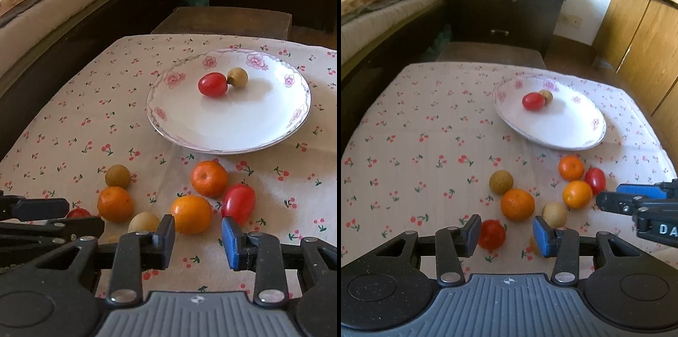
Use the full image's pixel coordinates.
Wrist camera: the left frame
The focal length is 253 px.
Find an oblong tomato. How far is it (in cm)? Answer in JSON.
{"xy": [237, 204], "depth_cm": 20.3}
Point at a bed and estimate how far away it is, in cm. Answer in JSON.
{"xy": [9, 13], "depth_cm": 28.2}
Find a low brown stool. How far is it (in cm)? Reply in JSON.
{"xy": [222, 20], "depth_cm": 46.1}
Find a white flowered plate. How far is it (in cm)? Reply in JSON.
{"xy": [229, 128], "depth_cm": 27.4}
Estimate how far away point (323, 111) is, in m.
0.275
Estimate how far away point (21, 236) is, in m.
0.113
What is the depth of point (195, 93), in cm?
31.3
